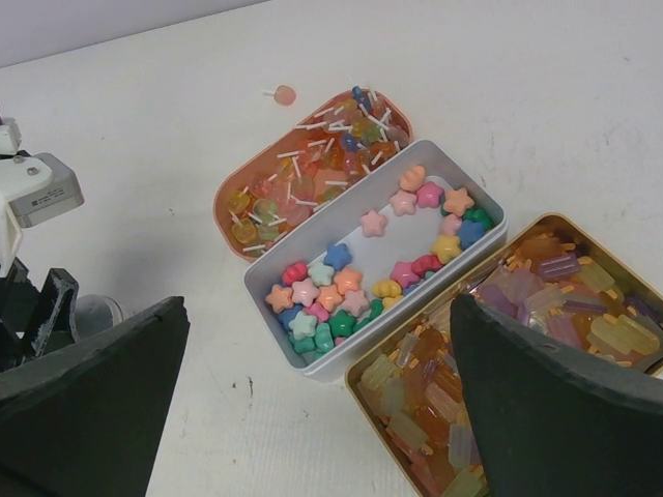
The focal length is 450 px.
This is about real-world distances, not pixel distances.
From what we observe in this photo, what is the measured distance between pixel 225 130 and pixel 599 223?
379 millimetres

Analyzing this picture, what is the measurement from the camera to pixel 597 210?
0.347m

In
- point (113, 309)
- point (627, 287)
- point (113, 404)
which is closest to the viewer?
point (113, 404)

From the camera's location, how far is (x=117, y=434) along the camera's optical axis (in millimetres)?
97

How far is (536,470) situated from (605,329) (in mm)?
249

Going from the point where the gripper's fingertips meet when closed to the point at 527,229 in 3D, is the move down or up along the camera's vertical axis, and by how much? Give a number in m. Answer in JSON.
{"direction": "up", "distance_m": 0.032}

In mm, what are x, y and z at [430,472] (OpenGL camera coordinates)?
(67, -152, -302)

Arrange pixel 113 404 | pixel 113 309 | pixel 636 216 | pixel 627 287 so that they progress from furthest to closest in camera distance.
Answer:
pixel 113 309, pixel 636 216, pixel 627 287, pixel 113 404

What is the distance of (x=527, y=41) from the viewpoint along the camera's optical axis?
42.4 centimetres

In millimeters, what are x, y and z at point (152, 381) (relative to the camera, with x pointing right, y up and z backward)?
(-48, -35, -117)

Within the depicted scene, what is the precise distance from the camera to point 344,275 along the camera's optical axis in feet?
1.239

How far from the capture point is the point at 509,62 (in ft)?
1.382

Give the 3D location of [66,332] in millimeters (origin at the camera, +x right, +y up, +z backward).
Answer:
(-177, -56, -291)

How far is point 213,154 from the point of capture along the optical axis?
49.5cm

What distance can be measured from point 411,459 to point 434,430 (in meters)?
0.025

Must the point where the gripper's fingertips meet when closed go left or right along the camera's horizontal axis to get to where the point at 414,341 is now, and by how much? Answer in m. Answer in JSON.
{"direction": "right", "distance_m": 0.066}

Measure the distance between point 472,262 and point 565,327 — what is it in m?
0.075

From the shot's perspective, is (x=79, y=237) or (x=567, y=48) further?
(x=79, y=237)

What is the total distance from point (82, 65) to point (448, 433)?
689 mm

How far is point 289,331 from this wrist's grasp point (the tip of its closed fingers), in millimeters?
222

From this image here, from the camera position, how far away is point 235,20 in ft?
1.880

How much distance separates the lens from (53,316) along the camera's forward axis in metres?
0.281

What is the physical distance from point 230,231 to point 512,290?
0.800 feet

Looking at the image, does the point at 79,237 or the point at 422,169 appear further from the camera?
the point at 79,237

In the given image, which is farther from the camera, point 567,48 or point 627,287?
point 567,48

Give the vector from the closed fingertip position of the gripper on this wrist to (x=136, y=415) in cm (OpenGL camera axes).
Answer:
(-4.2, -2.1, 4.3)

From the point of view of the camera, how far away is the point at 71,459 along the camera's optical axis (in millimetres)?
79
